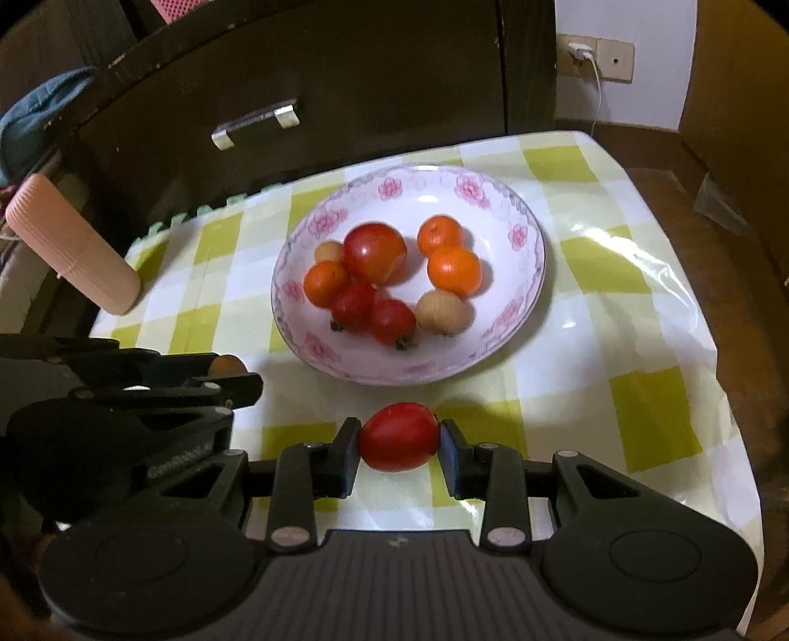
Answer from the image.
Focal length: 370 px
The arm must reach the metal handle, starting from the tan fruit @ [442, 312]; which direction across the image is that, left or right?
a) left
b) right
a
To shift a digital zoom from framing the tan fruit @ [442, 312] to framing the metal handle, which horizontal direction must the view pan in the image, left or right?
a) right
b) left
b
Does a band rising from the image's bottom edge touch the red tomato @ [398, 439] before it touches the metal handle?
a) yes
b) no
a
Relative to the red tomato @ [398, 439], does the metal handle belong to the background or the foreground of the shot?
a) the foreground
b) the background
b
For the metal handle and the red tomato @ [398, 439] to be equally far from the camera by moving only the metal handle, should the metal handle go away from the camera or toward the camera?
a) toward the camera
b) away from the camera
a
